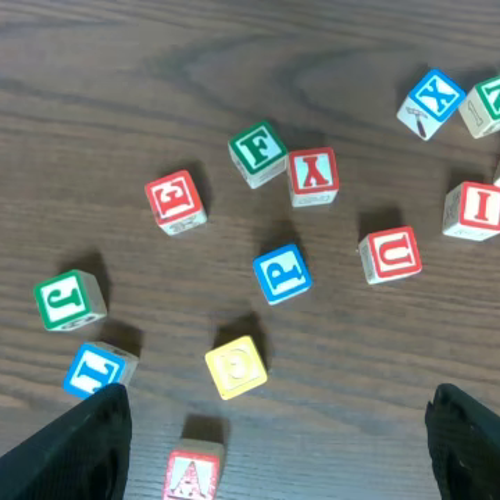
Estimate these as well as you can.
### where is the red-framed cube at (171, 193) relative to the yellow cube at (234, 360) in camera left/right, up/down, forward/back terms? Give it in centimetres.
left 4.2, up 10.4, forward 1.7

### From the camera's view, to reach the red-framed cube at (171, 193), which way must the blue-framed cube at (279, 265) travel horizontally?
left

### Up or down in the image: which way must the blue-framed cube at (279, 265) move to reach the yellow cube at (234, 360)?
down

